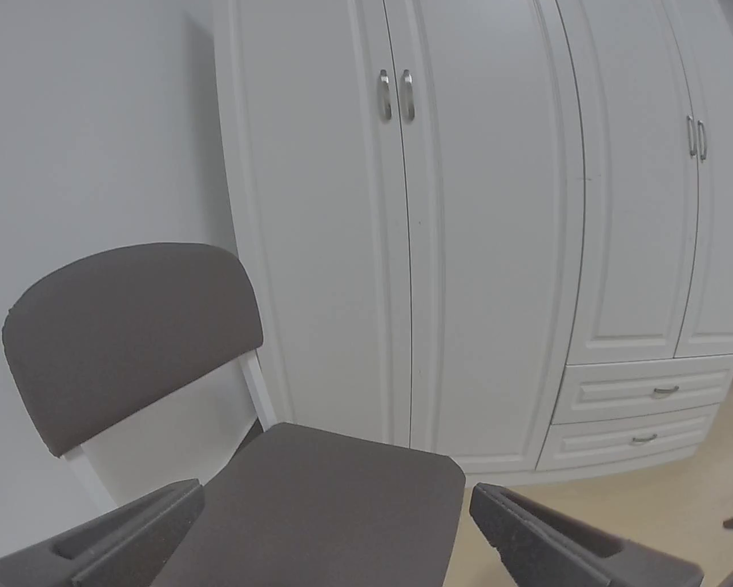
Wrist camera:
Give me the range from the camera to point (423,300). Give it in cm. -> About 66.3 cm.
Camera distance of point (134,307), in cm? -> Close to 30.2 cm.
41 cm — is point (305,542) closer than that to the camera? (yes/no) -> yes
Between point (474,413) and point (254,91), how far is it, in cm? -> That's roughly 94.2 cm.
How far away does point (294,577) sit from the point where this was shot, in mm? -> 223 mm from the camera.
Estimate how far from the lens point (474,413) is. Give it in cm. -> 72.1 cm from the camera.
